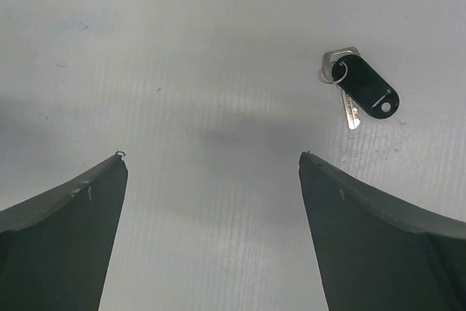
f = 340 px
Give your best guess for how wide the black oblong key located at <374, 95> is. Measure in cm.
2.1
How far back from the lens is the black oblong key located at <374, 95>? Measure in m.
0.212
